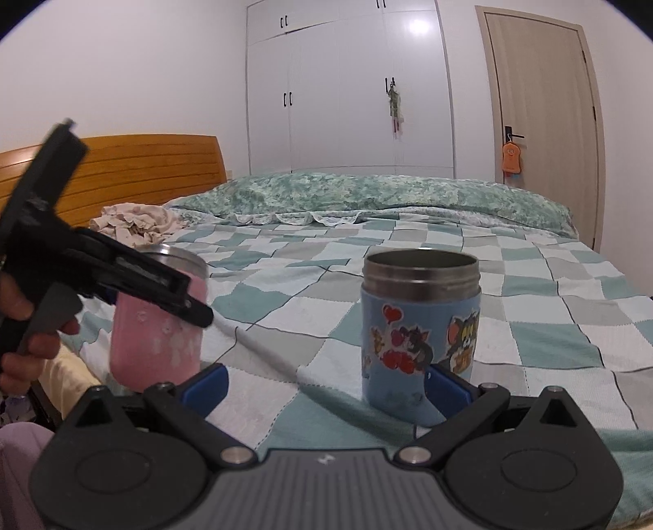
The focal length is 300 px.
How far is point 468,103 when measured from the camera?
5.555 feet

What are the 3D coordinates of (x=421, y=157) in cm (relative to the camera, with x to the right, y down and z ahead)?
(66.7, -99.7, 198.5)

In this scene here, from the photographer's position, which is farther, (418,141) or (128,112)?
(418,141)

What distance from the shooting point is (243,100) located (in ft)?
7.459

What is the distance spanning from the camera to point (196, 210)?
132.0 cm

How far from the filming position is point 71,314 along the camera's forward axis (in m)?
0.150

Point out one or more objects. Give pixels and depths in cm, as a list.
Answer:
- door (543, 122): 151.2 cm
- green quilt (367, 196): 106.9 cm
- wooden headboard (143, 171): 146.5 cm
- blue cartoon cup (420, 334): 16.7 cm
- checked teal bedspread (531, 310): 34.7 cm

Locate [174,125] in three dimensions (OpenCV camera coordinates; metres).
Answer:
(-1.095, -1.183, 1.691)

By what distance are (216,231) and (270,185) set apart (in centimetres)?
45.5

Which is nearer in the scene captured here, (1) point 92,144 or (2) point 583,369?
(2) point 583,369

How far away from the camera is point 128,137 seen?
132.0 cm

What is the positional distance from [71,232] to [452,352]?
9.67 inches

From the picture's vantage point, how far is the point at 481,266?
537 mm

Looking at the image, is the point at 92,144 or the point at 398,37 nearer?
the point at 92,144

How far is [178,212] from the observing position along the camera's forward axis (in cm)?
128.3

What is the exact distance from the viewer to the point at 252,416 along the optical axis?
213mm

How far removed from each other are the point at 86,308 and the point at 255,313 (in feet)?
1.095

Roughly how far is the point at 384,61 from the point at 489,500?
254.8 cm
